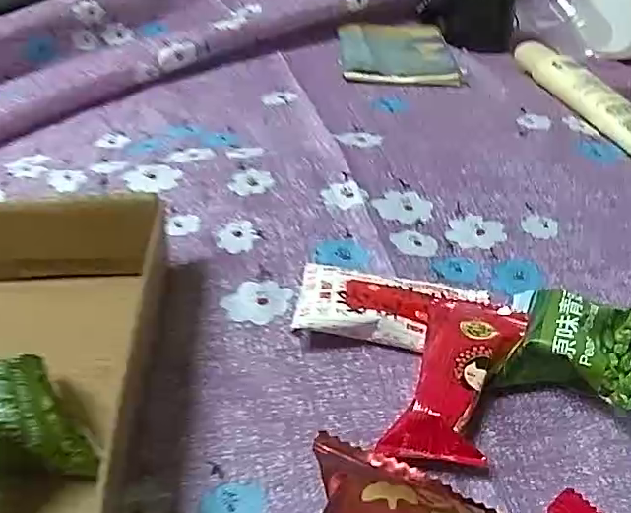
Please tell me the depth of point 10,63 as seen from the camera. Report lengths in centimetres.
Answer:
~40.6 cm
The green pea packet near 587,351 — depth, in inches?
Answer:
~7.1 in
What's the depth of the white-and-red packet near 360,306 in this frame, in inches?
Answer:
~8.3 in
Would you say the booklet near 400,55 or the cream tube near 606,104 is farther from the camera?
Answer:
the booklet
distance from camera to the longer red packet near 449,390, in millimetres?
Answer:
~180 mm
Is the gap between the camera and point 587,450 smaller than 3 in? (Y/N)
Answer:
N
